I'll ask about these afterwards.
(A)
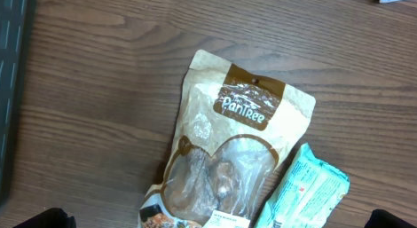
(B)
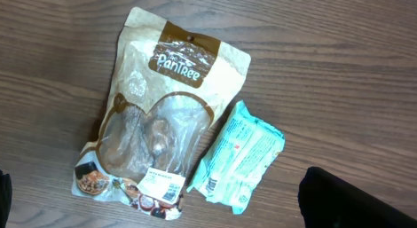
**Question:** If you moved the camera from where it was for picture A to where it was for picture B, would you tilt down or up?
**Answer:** down

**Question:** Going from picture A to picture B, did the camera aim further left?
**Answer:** no

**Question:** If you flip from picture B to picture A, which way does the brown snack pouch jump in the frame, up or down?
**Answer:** down

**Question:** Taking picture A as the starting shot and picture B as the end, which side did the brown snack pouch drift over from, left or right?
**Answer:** right

